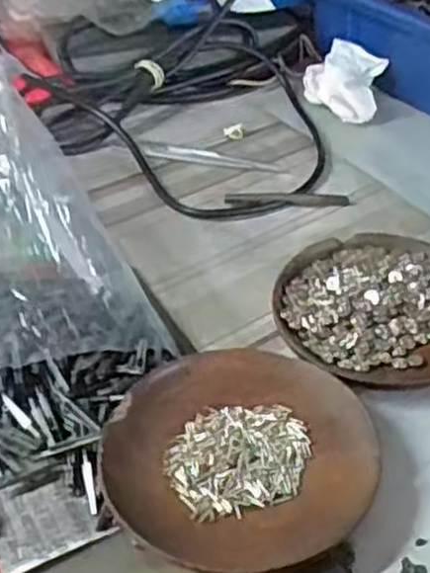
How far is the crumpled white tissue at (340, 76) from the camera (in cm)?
58.5
